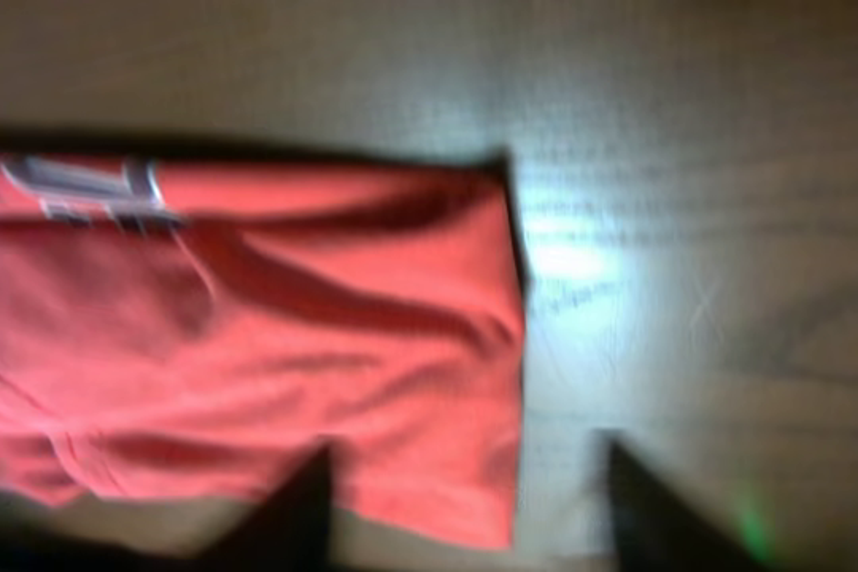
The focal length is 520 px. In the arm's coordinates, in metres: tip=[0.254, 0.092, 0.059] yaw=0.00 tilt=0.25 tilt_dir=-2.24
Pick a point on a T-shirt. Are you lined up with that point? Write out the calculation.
T-shirt: at (228, 312)
Spot straight below the gripper: (504, 263)
Error right in the picture ≈ -0.092 m
Error up in the picture ≈ -0.026 m
Picture right, in the arm's axes = (cos(yaw), sin(yaw)) = (cos(0.00), sin(0.00)) = (1.000, 0.000)
Picture up, in the arm's axes = (-sin(yaw), cos(yaw)) = (0.000, 1.000)
Move = error right × picture right + error up × picture up = -0.092 × (1.000, 0.000) + (-0.026) × (0.000, 1.000) = (-0.092, -0.026) m
Goal = tip + move = (0.254, 0.092) + (-0.092, -0.026) = (0.162, 0.066) m
Distance to move = √((-0.092)² + (-0.026)²) = 0.096 m
Lined up (within 0.02 m)? 0.096 ≥ 0.02, so no
